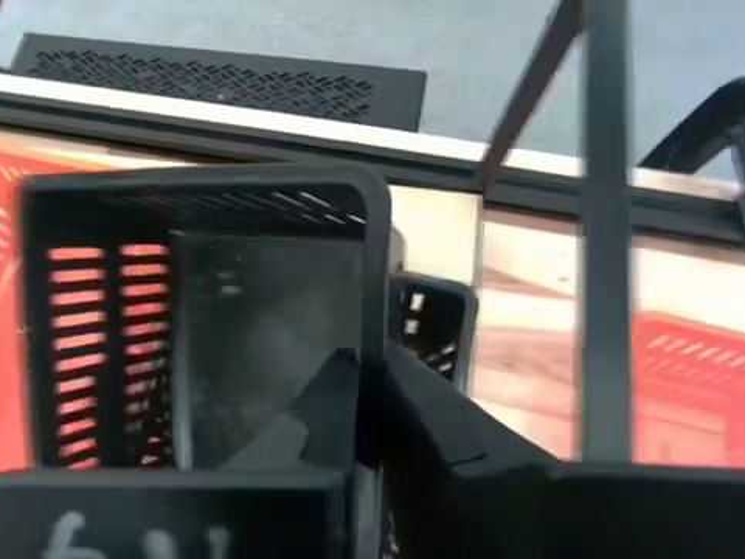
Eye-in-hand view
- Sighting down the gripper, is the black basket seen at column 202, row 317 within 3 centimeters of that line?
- No
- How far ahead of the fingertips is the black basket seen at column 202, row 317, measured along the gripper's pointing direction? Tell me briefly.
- 5.0 centimeters more.
